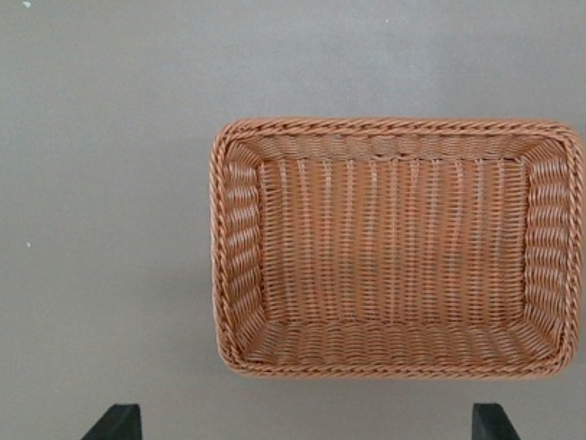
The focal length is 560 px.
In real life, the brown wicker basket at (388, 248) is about 34.0 centimetres long.
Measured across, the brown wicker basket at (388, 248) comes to 24.2 centimetres.
